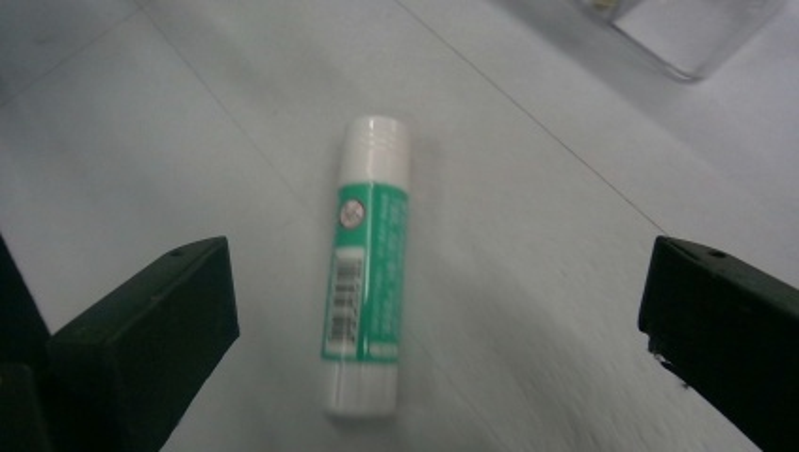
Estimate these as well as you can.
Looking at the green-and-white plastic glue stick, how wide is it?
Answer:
I'd put it at 2.3 centimetres.
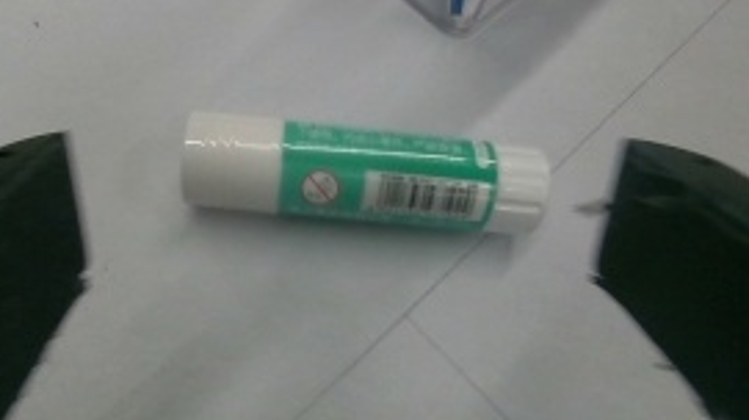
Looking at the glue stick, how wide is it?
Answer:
I'd put it at 2.4 centimetres.
